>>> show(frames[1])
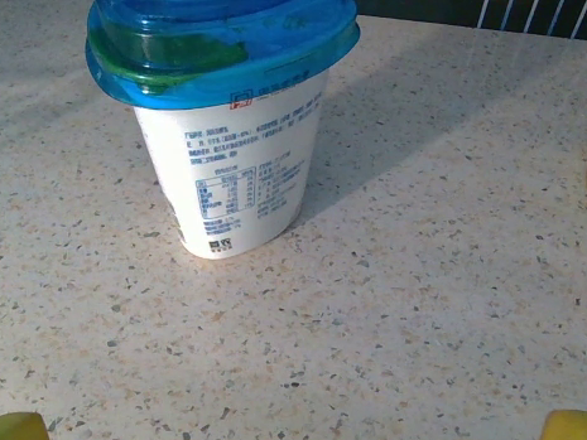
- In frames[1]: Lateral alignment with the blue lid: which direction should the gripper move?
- Left.
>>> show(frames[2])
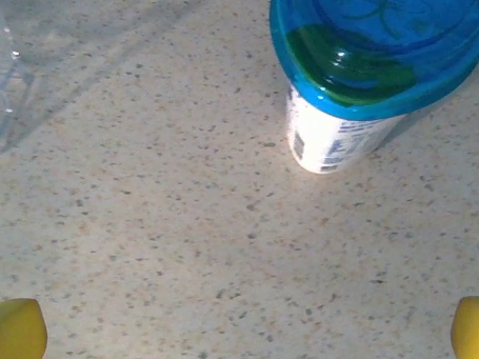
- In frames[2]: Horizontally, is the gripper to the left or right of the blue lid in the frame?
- Left.
